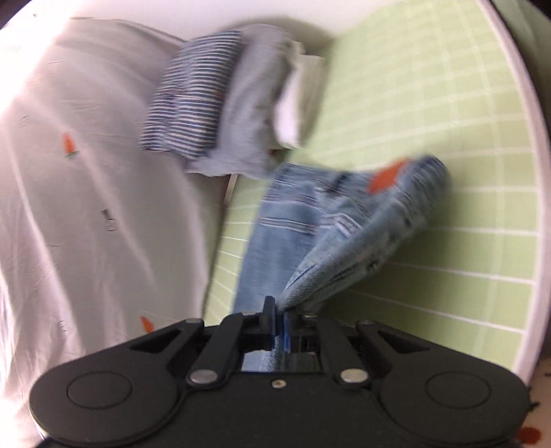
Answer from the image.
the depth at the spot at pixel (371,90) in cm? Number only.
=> 31.0
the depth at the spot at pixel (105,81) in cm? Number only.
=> 42.0
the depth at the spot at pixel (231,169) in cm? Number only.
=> 45.9
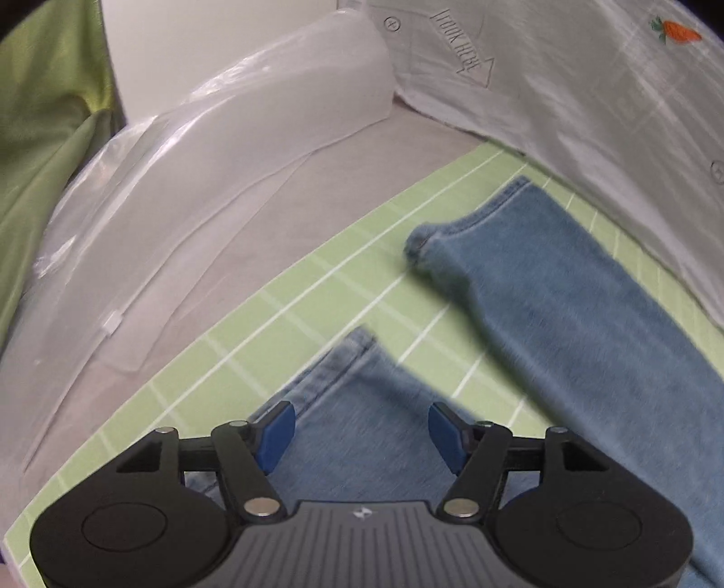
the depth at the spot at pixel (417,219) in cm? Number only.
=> 26.8
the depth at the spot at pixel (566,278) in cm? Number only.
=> 25.0
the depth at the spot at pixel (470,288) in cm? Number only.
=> 20.1
